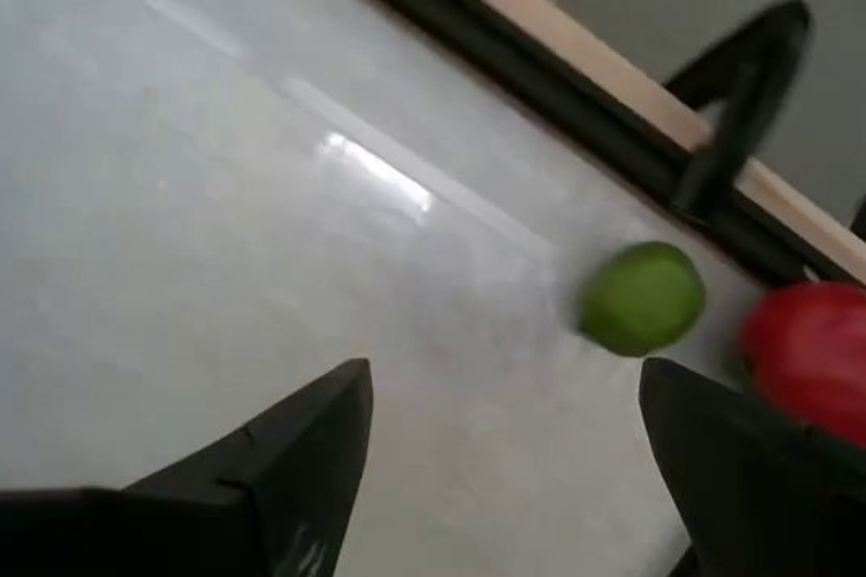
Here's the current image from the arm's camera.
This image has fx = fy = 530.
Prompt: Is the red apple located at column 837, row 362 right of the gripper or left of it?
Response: right

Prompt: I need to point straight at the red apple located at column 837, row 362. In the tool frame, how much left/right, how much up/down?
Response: 126 millimeters right, then 34 millimeters down

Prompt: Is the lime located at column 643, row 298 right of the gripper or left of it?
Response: right

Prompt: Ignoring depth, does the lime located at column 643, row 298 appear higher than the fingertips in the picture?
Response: yes

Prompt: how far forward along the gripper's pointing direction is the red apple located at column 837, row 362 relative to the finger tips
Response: 72 millimeters

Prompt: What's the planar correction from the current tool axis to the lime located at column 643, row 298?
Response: 64 millimeters right, then 21 millimeters down

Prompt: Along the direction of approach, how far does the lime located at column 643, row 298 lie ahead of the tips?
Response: 105 millimeters

